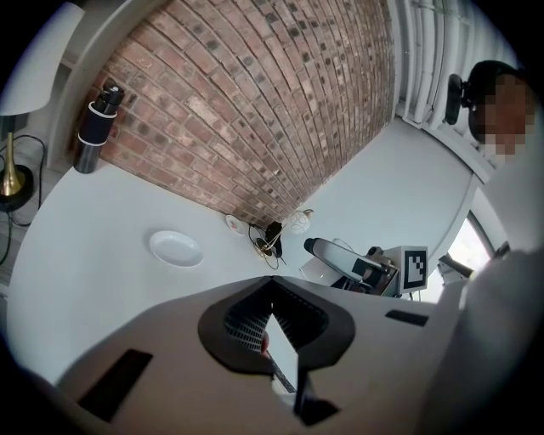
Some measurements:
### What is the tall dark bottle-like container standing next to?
It is standing next to the brick wall, at the edge of the white table.

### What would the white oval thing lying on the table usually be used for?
Holding or serving food

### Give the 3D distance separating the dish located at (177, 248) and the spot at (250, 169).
480 millimeters

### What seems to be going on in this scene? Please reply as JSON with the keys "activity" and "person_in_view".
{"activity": "a gripper is being held or moved over a white table", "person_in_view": true}

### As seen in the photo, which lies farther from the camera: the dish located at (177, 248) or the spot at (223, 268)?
the spot at (223, 268)

